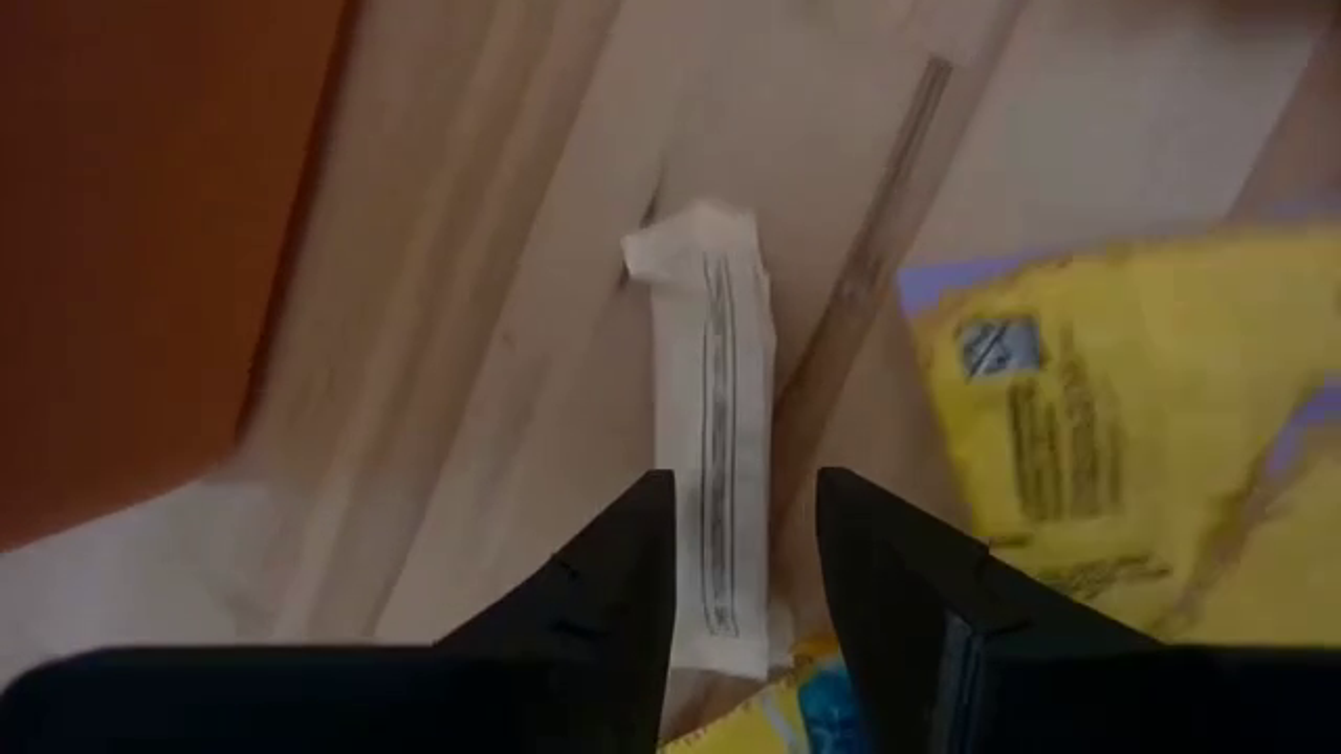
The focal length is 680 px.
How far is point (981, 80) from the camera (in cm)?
11.7
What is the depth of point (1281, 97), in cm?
10.6
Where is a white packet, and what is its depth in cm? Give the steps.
Position in the image: (692, 254)
Edges: (689, 207), (743, 675)
Size in pixels = sqrt((743 - 689)^2 + (675 - 207)^2) = 471 px
Physical size: about 8.7 cm
Depth = focal length * physical size / size in pixels = 680 * 8.7 / 471 = 12.6 cm
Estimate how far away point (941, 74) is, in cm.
11.8
